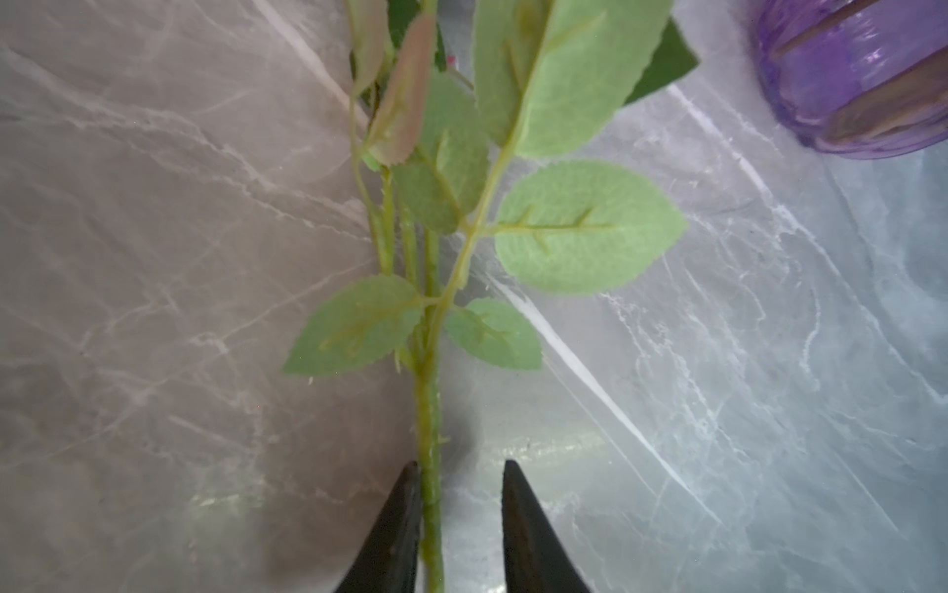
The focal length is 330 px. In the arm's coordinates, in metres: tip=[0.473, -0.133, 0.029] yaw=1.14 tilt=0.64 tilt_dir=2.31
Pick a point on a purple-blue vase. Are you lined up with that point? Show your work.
Purple-blue vase: at (854, 58)
Where the gripper would land if lowered vertically: (447, 464)
Gap right in the picture ≈ 0.164 m
Gap up in the picture ≈ 0.144 m
Picture right, in the arm's axes = (cos(yaw), sin(yaw)) = (cos(1.14), sin(1.14)) = (0.418, 0.909)
Picture up, in the arm's axes = (-sin(yaw), cos(yaw)) = (-0.909, 0.418)
Move = gap right × picture right + gap up × picture up = 0.164 × (0.418, 0.909) + 0.144 × (-0.909, 0.418) = (-0.062, 0.209) m
Goal = tip + move = (0.473, -0.133) + (-0.062, 0.209) = (0.411, 0.076) m
Length of the move = √((-0.062)² + 0.209²) = 0.218 m
Lined up (within 0.02 m)? 0.218 ≥ 0.02, so no
